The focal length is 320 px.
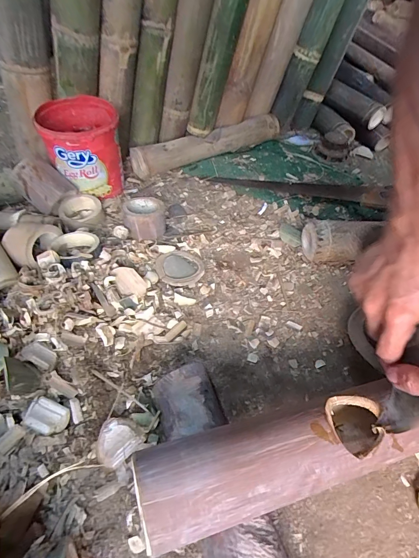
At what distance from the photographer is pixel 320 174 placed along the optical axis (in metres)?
0.816

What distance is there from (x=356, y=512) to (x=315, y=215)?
522 millimetres

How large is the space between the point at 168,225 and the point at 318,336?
34.4 centimetres

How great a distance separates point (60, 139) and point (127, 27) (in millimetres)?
244

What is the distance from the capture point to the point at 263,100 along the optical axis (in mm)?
849

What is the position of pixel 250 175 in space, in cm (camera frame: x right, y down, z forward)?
(9.7, -24.3, 75.4)

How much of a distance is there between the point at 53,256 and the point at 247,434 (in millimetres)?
366

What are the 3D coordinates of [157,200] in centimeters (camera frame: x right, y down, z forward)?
(-9.7, -14.5, 60.0)

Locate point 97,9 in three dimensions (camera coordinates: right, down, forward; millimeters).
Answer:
(-189, -457, 546)

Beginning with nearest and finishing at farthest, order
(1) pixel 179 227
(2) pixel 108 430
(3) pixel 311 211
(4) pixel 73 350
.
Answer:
(2) pixel 108 430
(4) pixel 73 350
(1) pixel 179 227
(3) pixel 311 211

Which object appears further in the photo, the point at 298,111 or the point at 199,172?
the point at 298,111

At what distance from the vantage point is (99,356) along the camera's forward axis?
17.79 inches

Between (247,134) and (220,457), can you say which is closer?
(220,457)

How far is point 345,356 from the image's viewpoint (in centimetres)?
47.9

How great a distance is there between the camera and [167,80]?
2.311 ft

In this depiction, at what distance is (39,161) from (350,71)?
0.908 m

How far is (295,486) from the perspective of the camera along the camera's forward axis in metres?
0.280

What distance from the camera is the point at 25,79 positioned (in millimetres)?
557

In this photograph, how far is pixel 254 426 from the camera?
30.0 centimetres

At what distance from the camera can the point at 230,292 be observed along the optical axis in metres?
0.547

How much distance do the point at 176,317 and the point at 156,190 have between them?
1.068 feet

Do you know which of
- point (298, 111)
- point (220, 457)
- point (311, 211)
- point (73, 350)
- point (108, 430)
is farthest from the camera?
point (298, 111)
